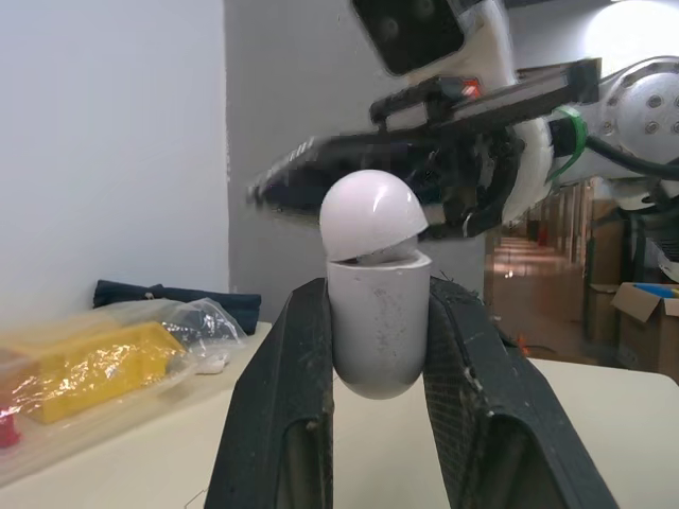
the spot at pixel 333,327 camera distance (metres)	0.09
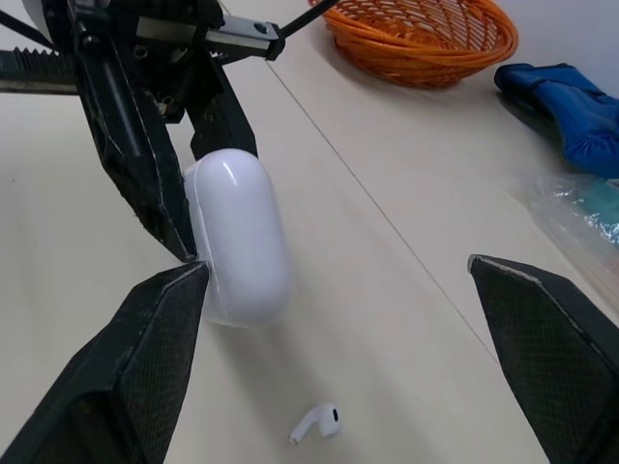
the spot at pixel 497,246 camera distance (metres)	0.34
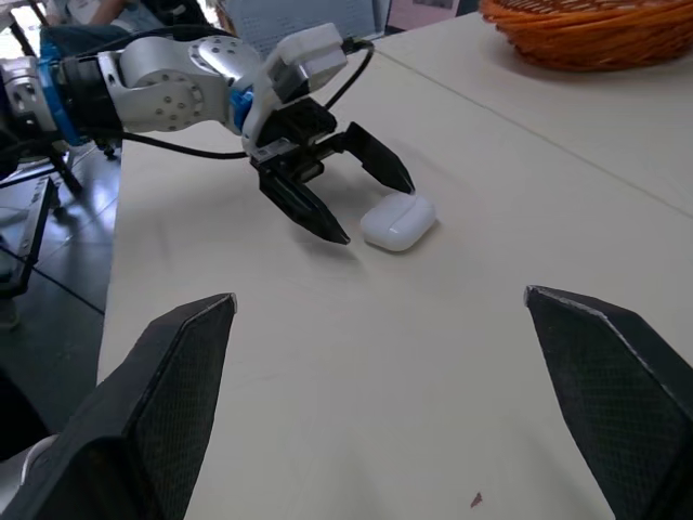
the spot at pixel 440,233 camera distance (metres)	0.29
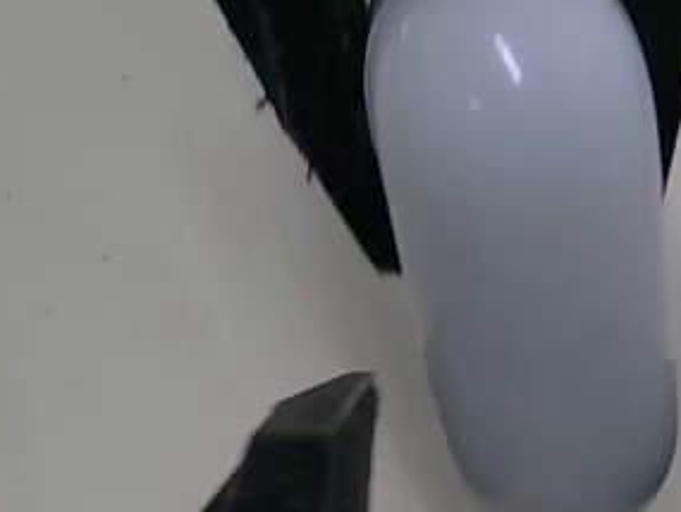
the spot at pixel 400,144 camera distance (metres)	0.07
